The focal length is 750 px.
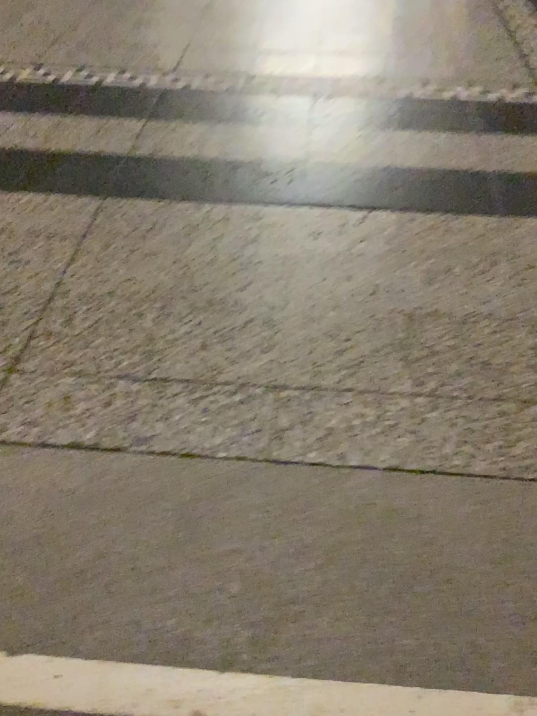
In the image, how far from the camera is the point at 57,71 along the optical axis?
7.21ft

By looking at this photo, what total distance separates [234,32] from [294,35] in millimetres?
202

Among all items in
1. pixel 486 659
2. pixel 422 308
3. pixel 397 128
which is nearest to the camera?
pixel 486 659

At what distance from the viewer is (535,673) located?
774 mm

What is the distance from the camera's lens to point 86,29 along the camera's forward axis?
99.6 inches

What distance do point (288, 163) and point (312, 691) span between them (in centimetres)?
122

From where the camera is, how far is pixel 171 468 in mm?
976

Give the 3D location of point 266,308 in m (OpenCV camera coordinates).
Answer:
(0.00, -0.08, 1.27)

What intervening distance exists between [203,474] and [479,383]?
0.43 meters

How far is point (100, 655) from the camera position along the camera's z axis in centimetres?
79

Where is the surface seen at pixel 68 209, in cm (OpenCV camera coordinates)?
(-40, -30, 153)

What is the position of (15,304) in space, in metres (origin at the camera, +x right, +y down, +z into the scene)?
(-0.43, -0.09, 1.29)

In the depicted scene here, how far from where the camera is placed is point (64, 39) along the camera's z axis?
96.1 inches

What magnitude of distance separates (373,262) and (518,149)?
63 centimetres

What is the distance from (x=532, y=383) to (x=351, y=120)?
1.03 meters

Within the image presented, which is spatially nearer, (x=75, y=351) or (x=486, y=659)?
(x=486, y=659)

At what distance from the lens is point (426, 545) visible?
0.89 metres

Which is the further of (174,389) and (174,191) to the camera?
(174,191)

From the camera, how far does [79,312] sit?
1.26m

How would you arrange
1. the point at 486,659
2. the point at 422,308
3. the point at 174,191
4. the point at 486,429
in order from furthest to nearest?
the point at 174,191
the point at 422,308
the point at 486,429
the point at 486,659

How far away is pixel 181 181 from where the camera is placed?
164 cm

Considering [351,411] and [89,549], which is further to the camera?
[351,411]

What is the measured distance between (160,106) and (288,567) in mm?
1462
